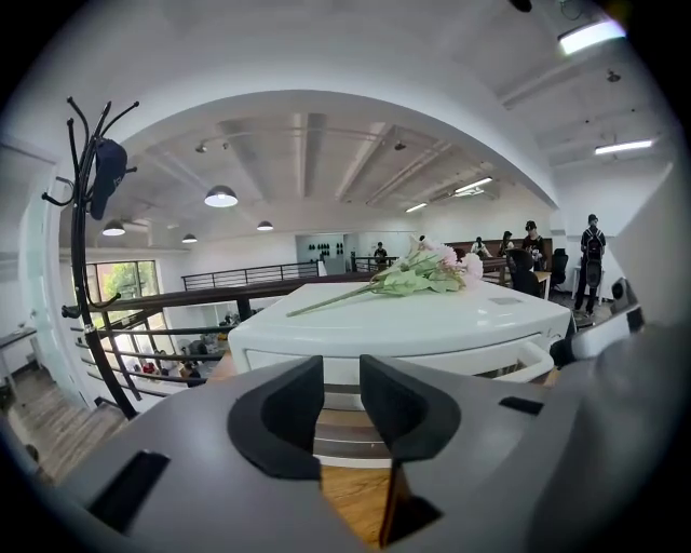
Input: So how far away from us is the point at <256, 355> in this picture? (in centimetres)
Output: about 14.3 cm
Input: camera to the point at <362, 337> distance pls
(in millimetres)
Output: about 131 mm
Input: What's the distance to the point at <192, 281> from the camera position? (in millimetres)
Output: about 5052 mm
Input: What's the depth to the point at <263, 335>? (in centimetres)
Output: about 13.9 cm
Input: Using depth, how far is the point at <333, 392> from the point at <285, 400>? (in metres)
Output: about 0.098 m
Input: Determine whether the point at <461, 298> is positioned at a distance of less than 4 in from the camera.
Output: no
